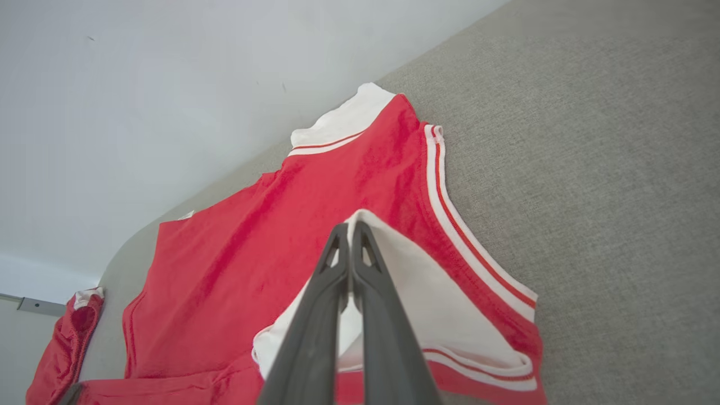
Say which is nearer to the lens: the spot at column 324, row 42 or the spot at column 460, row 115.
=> spot at column 460, row 115
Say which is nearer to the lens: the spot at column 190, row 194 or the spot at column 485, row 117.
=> spot at column 485, row 117
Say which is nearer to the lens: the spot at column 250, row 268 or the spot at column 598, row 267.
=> spot at column 598, row 267
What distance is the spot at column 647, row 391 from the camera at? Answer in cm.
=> 12
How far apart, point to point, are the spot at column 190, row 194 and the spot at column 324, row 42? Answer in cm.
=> 51
